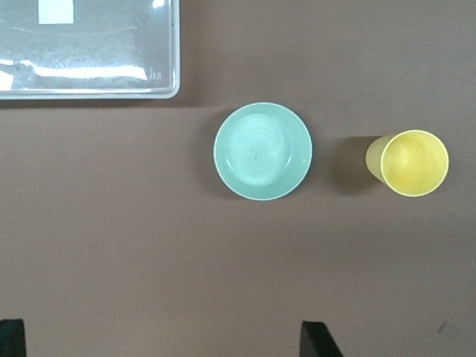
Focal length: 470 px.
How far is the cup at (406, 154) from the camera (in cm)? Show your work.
Real size ≈ 8.0 cm
Opposite edges: (401, 133), (416, 195)
Size in the image = sqrt((416 - 401)^2 + (195 - 133)^2) = 64 px
Distance from the camera = focal length * real size / size in the image = 470 * 8.0 / 64 = 58.8 cm
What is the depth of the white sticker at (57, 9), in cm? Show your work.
Real size ≈ 4.4 cm
Opposite edges: (39, 9), (72, 9)
Size in the image = 72 - 39 = 33 px
Distance from the camera = focal length * real size / size in the image = 470 * 4.4 / 33 = 62.7 cm
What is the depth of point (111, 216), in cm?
62.7
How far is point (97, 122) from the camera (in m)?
0.613
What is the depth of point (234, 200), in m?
0.621
